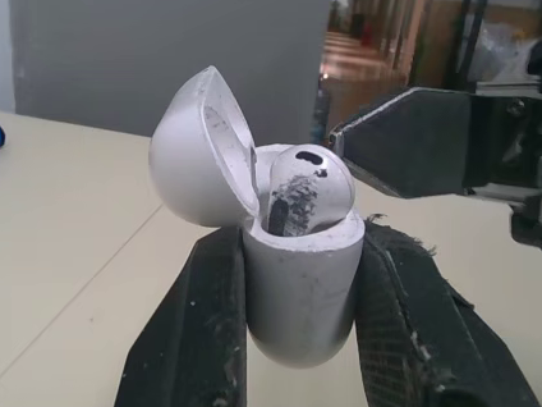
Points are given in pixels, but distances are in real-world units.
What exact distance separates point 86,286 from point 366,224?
0.300 meters

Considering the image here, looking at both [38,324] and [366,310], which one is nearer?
[366,310]

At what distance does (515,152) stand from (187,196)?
3.58 inches

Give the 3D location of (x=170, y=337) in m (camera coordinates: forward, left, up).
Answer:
(0.065, 0.013, -0.017)

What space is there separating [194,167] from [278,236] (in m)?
0.017

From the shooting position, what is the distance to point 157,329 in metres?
0.067

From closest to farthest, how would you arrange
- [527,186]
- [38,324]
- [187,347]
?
1. [187,347]
2. [527,186]
3. [38,324]

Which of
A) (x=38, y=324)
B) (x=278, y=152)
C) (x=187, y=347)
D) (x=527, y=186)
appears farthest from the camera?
(x=38, y=324)

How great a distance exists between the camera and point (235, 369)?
0.202 feet

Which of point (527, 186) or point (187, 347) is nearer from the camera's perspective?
point (187, 347)

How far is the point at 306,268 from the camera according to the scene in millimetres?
78

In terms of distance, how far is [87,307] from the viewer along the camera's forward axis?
12.81 inches

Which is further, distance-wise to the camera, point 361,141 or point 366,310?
point 361,141

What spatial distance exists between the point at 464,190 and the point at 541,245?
2.4cm

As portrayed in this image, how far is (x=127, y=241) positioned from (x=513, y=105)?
337 millimetres

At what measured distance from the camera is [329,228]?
3.24 inches

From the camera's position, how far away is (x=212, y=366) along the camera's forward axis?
61 millimetres

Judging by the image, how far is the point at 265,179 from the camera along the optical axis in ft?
0.286

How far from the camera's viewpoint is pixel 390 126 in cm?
12.4

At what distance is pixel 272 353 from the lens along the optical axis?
3.47 inches

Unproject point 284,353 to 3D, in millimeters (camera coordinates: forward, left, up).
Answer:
(88, -2, -26)

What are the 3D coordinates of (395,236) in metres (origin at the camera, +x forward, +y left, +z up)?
(0.084, -0.020, -0.005)

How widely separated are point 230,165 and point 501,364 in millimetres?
48
